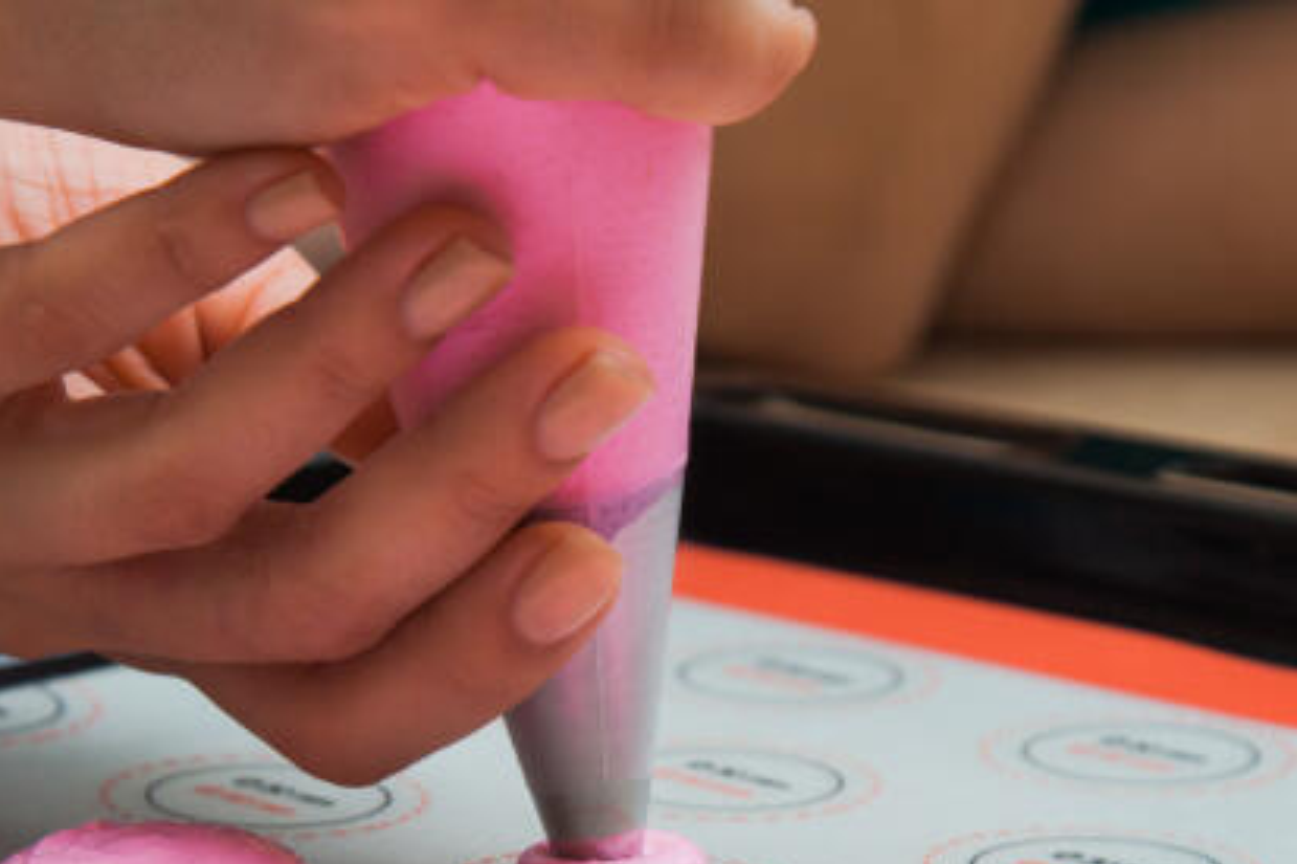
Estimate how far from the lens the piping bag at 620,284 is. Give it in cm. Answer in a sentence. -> Relative to the camera, the piping bag at 620,284 sits at a depth of 52.0 cm.
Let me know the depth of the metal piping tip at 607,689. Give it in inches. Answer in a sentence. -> Looking through the camera, the metal piping tip at 607,689 is about 21.8 in away.
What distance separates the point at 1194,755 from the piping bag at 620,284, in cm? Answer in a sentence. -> The real-world distance between the point at 1194,755 and the piping bag at 620,284 is approximately 14.8 cm.
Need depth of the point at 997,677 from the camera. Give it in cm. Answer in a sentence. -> From where the picture was taken, the point at 997,677 is about 67.3 cm away.
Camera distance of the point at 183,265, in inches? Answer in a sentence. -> The distance from the camera to the point at 183,265 is 20.2 in.
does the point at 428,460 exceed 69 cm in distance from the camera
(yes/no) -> no
